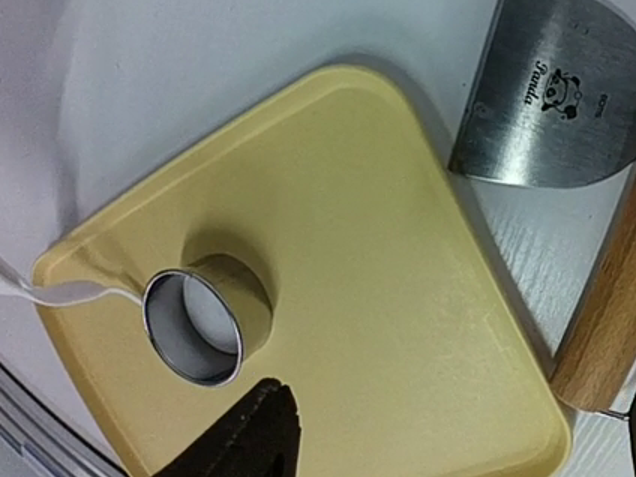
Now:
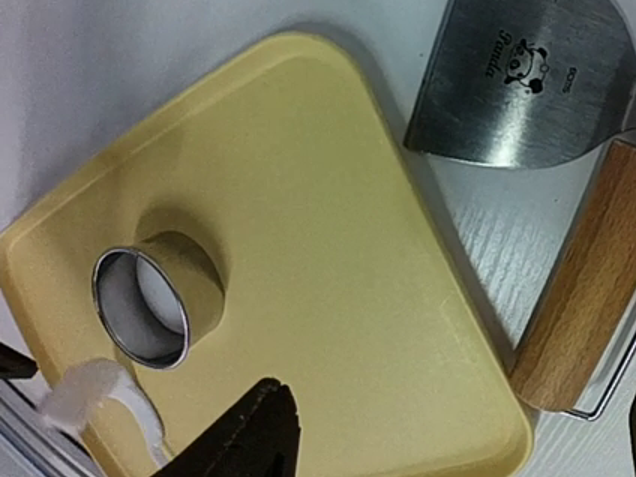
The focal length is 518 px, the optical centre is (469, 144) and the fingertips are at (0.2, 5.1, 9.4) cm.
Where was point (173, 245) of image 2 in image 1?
[223, 267]
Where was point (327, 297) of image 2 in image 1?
[375, 313]
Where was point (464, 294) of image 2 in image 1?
[507, 306]
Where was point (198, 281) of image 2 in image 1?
[248, 301]
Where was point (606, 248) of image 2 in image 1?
out of view
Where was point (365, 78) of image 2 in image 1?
[411, 107]
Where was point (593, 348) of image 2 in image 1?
[629, 351]
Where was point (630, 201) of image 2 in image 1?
out of view
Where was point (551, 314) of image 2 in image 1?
[589, 320]
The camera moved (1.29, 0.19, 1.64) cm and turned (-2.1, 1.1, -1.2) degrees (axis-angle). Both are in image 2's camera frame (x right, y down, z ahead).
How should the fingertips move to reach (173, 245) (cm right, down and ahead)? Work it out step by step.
In image 1: (223, 267)
Lens distortion: too large to triangulate
Depth by eye ~ 20.8 cm
Right of the camera ~ -13.6 cm
Down from the camera ~ 4.6 cm
From the fingertips = (right, down, depth) - fingertips = (-13.6, 4.6, 20.8) - (0.2, 5.1, 9.4) = (-13.8, -0.5, 11.4) cm
Between the fingers? no
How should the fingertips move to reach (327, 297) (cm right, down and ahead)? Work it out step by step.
In image 1: (375, 313)
Lens distortion: too large to triangulate
Depth by eye ~ 21.4 cm
Right of the camera ~ -6.2 cm
Down from the camera ~ 6.7 cm
From the fingertips = (right, down, depth) - fingertips = (-6.2, 6.7, 21.4) - (0.2, 5.1, 9.4) = (-6.4, 1.6, 12.0) cm
Between the fingers? no
